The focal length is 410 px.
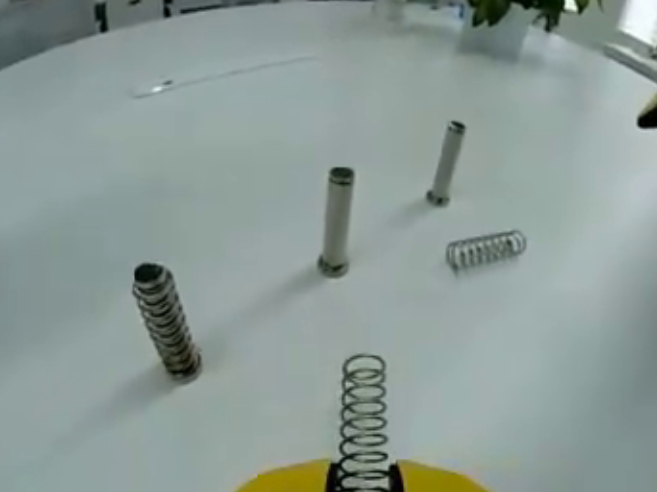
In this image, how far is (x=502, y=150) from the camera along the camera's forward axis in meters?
0.36

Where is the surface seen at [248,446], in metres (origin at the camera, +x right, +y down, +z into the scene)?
(-0.032, 0.076, 0.141)

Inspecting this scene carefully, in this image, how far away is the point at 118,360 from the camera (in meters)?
0.17

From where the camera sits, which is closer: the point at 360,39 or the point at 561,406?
the point at 561,406

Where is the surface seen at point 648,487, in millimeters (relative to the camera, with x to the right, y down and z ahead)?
(146, 110, 119)

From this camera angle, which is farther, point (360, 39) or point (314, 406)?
point (360, 39)

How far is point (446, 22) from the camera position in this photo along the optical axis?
1.05 m

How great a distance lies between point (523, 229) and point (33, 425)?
0.31m

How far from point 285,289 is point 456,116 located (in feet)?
1.00

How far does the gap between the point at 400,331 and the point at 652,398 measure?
5.84 inches

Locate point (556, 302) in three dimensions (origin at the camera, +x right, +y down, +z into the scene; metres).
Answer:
(0.132, 0.031, 0.208)

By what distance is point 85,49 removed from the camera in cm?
66.9

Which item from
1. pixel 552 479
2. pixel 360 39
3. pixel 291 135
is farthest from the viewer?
pixel 360 39

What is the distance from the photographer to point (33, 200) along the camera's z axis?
0.26 m

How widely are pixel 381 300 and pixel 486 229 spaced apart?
10.3cm

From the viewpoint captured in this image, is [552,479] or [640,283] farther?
[640,283]

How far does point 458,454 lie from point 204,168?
9.94 inches

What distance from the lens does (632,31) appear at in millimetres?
3378

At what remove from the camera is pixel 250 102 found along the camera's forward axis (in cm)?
39.7

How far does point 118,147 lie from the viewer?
1.042 ft

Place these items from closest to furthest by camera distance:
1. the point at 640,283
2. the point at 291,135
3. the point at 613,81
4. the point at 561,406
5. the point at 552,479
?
the point at 552,479, the point at 561,406, the point at 640,283, the point at 291,135, the point at 613,81

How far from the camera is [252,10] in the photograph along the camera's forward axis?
0.93m

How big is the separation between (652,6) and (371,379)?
5.63 meters
